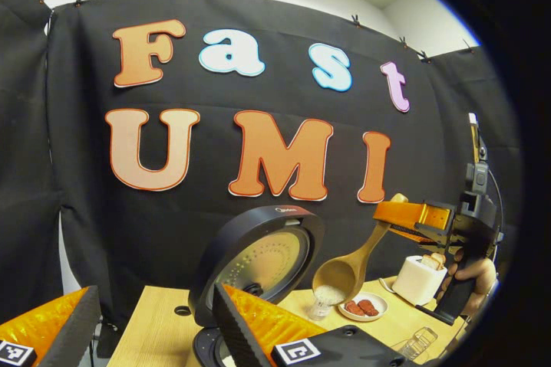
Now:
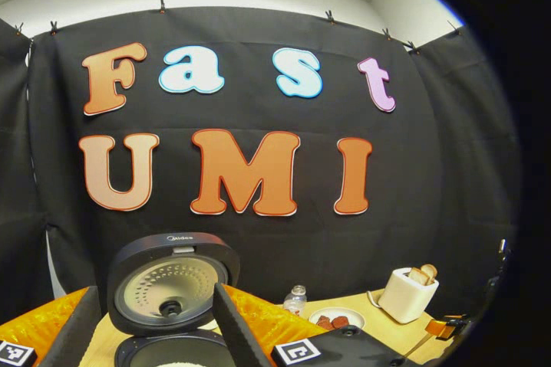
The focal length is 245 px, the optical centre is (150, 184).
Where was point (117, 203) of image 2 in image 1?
[146, 182]
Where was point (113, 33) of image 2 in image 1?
[147, 9]
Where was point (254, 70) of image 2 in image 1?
[292, 59]
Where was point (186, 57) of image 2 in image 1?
[226, 40]
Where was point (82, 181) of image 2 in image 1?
[106, 158]
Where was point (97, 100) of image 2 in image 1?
[129, 72]
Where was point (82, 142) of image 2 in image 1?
[109, 115]
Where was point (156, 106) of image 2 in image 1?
[195, 83]
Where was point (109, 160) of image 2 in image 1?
[141, 136]
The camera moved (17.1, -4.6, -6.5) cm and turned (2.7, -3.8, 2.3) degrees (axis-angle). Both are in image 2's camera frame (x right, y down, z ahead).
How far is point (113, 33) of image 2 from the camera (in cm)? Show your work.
Same point in image 1: (147, 9)
Lens distortion: too large to triangulate
Estimated depth ~ 87.8 cm
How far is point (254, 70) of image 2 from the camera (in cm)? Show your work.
Same point in image 1: (292, 59)
Lens distortion: too large to triangulate
Estimated depth ~ 73.9 cm
